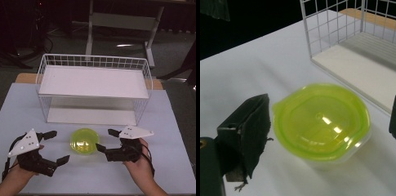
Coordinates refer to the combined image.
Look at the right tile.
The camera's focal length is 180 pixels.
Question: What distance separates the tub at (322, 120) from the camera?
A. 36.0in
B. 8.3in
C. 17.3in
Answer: B.

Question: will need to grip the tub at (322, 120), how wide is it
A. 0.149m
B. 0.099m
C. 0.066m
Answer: B.

